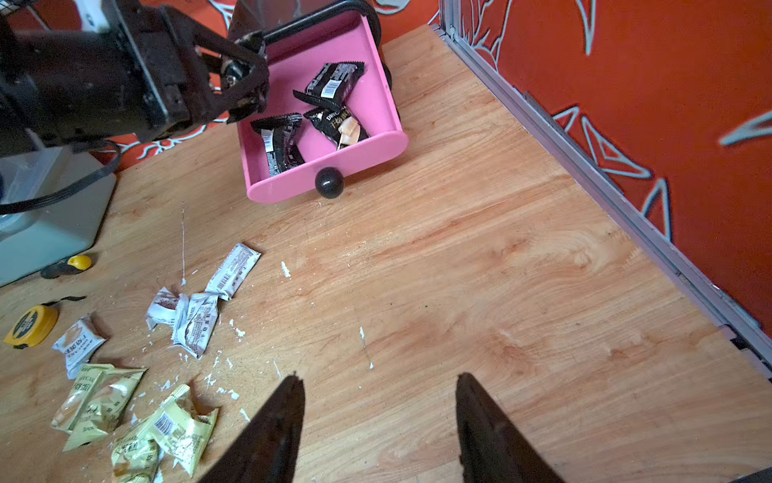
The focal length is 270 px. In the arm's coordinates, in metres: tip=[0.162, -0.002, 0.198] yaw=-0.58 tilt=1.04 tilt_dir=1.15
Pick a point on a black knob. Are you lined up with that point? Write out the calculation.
Black knob: pixel (331, 183)
Spot straight below the gripper: (432, 406)
Error right in the image: about -0.072 m
Error up in the image: about 0.177 m
Image right, in the arm's axes = (cos(yaw), sin(yaw)) = (cos(-0.58), sin(-0.58)) = (0.836, -0.548)
Image up, in the arm's axes = (-sin(yaw), cos(yaw)) = (0.548, 0.836)
Move = error right * image right + error up * image up = -0.072 * (0.836, -0.548) + 0.177 * (0.548, 0.836) = (0.037, 0.187) m
New position = tip + move = (0.162, -0.002) + (0.037, 0.187) = (0.199, 0.185) m
Distance to move = sqrt(0.037^2 + 0.187^2) = 0.191 m
Lined up (within 0.02 m)? 0.191 >= 0.02, so no
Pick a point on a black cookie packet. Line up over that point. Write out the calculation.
Black cookie packet: pixel (336, 124)
Spot straight below the gripper: (432, 406)
Error right in the image: about -0.063 m
Error up in the image: about 0.233 m
Image right, in the arm's axes = (cos(yaw), sin(yaw)) = (cos(-0.58), sin(-0.58)) = (0.836, -0.548)
Image up, in the arm's axes = (-sin(yaw), cos(yaw)) = (0.548, 0.836)
Move = error right * image right + error up * image up = -0.063 * (0.836, -0.548) + 0.233 * (0.548, 0.836) = (0.075, 0.229) m
New position = tip + move = (0.162, -0.002) + (0.075, 0.229) = (0.237, 0.227) m
Distance to move = sqrt(0.075^2 + 0.229^2) = 0.241 m
Lined up before the move (within 0.02 m)? 0.241 >= 0.02, so no
